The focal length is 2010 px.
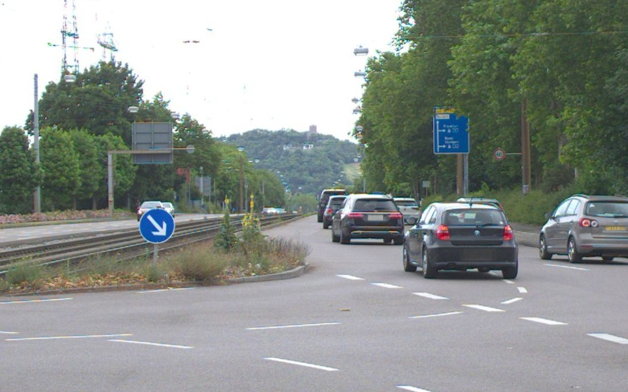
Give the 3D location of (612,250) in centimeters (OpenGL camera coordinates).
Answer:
(666, -121, -4480)

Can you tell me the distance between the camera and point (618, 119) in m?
69.3

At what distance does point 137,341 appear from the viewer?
2149cm

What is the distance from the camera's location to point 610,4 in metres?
67.6

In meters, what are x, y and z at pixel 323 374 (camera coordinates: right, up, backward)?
(0.08, -1.58, -17.92)

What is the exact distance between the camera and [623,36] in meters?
66.9

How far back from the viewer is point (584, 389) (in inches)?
649

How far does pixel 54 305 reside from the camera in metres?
28.3

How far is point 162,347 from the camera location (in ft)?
68.0

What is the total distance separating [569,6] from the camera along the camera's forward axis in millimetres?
69423

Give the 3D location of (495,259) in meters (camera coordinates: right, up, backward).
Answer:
(3.24, -1.12, -35.75)

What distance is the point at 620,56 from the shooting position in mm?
68984

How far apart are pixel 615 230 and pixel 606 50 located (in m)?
27.5
